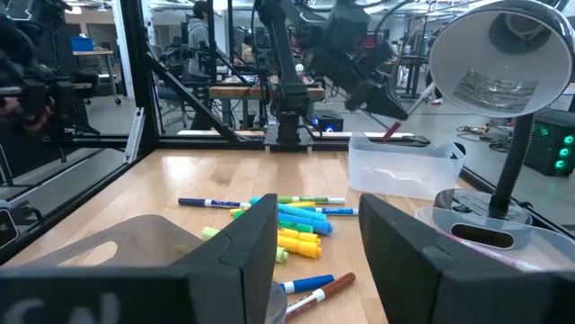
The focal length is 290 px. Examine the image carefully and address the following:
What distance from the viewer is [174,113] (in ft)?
3.309

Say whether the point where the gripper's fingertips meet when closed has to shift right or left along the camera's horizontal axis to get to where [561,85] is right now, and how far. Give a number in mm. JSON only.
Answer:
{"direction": "right", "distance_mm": 266}

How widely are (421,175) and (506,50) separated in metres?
0.266

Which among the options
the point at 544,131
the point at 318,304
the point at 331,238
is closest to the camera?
the point at 318,304

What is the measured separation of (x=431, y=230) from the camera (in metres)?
0.074

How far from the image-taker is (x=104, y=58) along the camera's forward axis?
13.045 ft

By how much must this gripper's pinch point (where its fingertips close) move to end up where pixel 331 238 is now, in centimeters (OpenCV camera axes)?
(5.3, 9.1, 31.3)

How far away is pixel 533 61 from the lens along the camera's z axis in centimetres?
31.3

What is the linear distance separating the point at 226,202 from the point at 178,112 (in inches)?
23.98

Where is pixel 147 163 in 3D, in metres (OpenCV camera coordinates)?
(-0.349, 0.001, 0.730)

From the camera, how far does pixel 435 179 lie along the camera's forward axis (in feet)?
1.784

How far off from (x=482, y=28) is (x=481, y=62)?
0.045 meters

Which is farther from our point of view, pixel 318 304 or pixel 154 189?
pixel 154 189

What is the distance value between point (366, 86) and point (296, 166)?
0.863ft

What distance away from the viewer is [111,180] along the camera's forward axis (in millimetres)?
640

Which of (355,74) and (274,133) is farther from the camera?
(274,133)

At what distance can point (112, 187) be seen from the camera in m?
0.603

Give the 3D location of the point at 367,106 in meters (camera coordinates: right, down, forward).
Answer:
(0.138, -0.097, 0.505)

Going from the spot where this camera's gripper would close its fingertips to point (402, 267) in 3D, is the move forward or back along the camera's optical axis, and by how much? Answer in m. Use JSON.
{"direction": "back", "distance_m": 0.037}

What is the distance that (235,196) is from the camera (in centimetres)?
55.7

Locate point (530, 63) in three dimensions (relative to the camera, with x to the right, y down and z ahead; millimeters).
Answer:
(265, -108, 315)

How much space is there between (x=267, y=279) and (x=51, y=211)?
578 millimetres

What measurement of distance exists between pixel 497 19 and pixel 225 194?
18.82 inches

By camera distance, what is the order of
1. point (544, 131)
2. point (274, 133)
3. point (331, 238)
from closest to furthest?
point (331, 238), point (274, 133), point (544, 131)

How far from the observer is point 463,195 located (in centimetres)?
49.4

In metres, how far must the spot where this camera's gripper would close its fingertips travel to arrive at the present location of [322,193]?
0.467

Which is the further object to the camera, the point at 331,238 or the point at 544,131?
the point at 544,131
